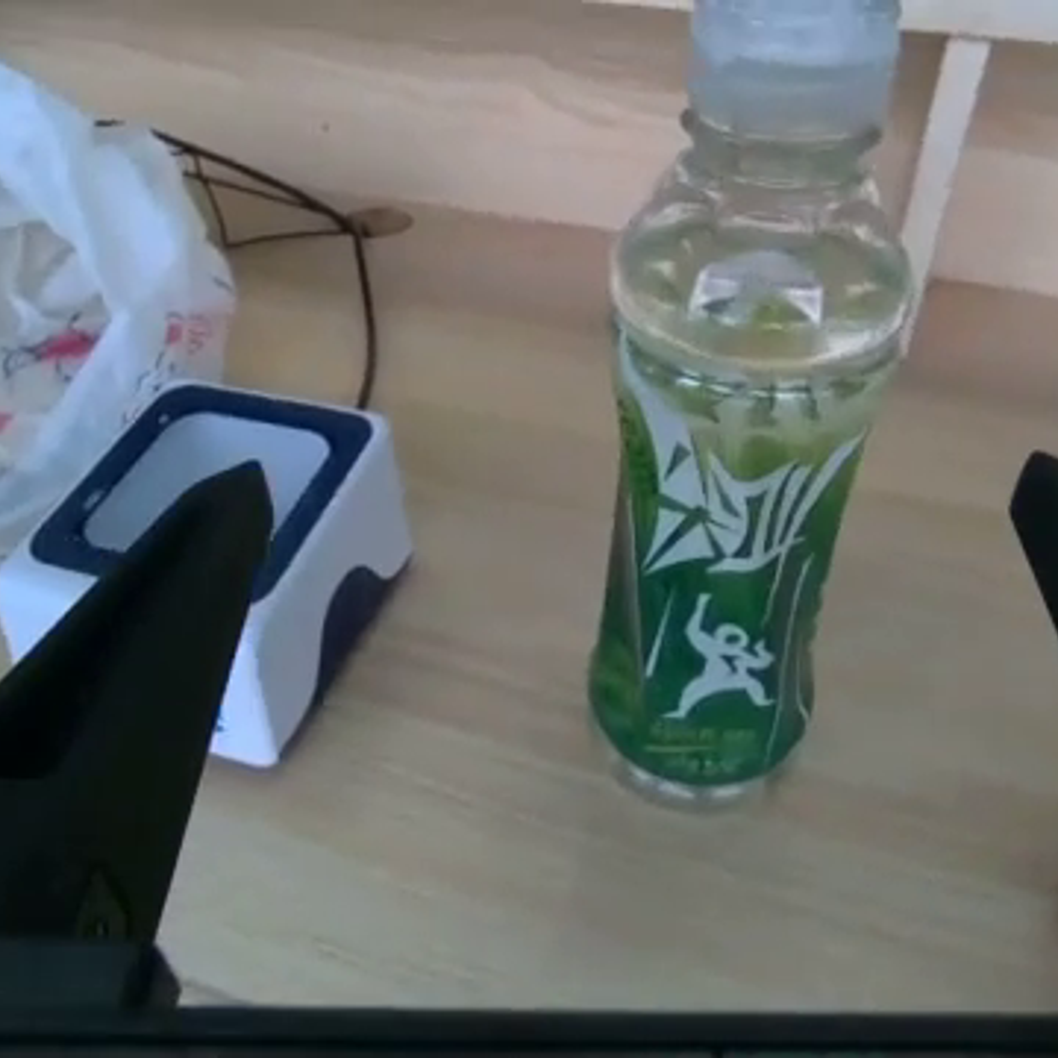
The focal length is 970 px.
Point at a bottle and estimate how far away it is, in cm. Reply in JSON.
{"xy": [762, 283], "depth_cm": 19.0}
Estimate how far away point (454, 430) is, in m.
0.46
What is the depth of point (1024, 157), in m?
0.52
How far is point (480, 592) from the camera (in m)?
0.38
